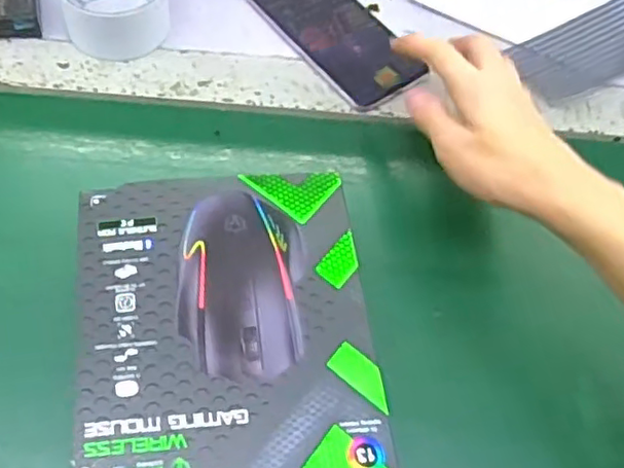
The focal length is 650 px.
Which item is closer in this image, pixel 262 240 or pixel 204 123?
pixel 262 240

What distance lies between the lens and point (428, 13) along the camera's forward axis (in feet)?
1.79

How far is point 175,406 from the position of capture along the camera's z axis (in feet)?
1.03

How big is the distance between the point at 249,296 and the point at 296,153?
0.15m

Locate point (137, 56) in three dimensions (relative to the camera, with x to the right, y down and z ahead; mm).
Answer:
(-137, -138, 491)

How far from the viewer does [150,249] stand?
1.158 ft

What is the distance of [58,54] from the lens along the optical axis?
1.591 ft

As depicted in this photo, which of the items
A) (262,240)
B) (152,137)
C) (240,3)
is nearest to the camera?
(262,240)

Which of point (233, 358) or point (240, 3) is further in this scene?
point (240, 3)

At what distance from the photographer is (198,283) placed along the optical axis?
347mm

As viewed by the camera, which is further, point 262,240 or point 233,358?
point 262,240

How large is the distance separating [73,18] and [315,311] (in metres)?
0.30

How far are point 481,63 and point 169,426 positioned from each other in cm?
29.2

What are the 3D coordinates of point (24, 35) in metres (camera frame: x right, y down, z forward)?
(-0.227, -0.156, 0.487)

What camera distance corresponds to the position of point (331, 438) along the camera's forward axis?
32.1 centimetres

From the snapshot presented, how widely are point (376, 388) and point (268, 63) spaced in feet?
0.92

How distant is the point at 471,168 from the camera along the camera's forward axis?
393 millimetres

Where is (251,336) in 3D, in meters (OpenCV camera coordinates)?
(-0.033, 0.054, 0.338)

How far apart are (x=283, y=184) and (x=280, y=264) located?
0.174 ft

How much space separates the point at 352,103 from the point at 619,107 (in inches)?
8.28

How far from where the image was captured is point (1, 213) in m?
0.41

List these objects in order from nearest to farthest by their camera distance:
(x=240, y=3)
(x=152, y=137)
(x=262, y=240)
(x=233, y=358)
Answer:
(x=233, y=358) → (x=262, y=240) → (x=152, y=137) → (x=240, y=3)

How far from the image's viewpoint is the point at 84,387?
312 mm
